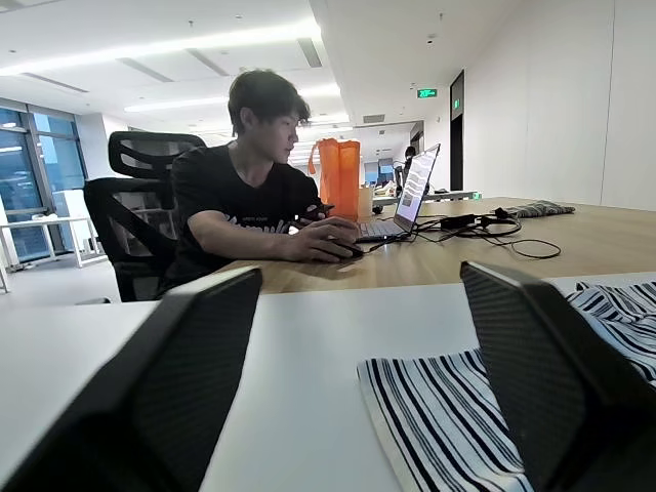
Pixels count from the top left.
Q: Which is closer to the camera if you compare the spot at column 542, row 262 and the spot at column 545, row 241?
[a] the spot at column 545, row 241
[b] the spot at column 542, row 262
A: [b] the spot at column 542, row 262
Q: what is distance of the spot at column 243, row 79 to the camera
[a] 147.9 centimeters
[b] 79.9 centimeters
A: [b] 79.9 centimeters
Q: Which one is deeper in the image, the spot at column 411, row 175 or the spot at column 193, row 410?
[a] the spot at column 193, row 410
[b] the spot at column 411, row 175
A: [b] the spot at column 411, row 175
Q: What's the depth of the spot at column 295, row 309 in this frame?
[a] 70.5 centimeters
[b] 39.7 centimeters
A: [b] 39.7 centimeters
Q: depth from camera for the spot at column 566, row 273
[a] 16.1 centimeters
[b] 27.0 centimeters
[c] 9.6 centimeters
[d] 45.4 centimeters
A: [d] 45.4 centimeters
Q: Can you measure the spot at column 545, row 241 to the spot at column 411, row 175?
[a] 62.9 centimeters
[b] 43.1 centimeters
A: [b] 43.1 centimeters
